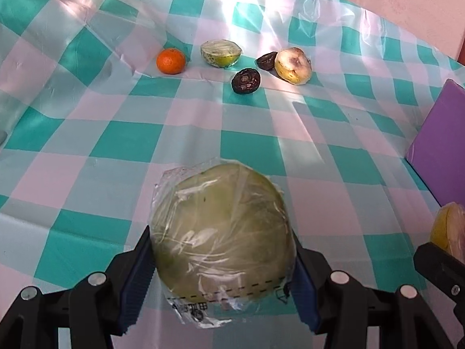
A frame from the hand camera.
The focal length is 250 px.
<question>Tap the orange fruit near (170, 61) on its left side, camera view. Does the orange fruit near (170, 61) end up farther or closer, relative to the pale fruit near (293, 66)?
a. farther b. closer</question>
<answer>b</answer>
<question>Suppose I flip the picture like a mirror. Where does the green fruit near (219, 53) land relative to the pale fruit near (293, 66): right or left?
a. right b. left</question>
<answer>a</answer>
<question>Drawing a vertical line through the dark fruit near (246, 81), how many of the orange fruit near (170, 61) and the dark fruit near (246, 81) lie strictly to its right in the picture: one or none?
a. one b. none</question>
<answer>b</answer>
